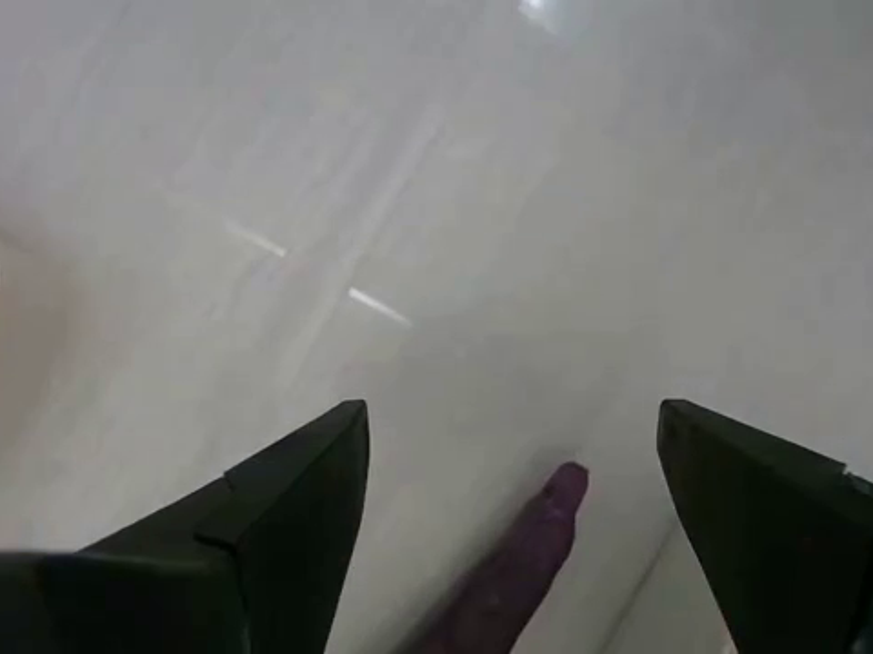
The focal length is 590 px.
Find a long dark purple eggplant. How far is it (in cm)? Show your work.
Position in the image: (524, 554)
Edge pixels: (485, 554), (541, 603)
Span in the image = √((541 − 485)² + (603 − 554)²) = 74 px
Actual span ≈ 2.9 cm
Distance from the camera = focal length × actual span / span in the image = 590 × 2.9 / 74 = 23.1 cm
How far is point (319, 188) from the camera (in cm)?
25.8
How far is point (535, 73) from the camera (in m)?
0.262
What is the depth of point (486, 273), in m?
0.260
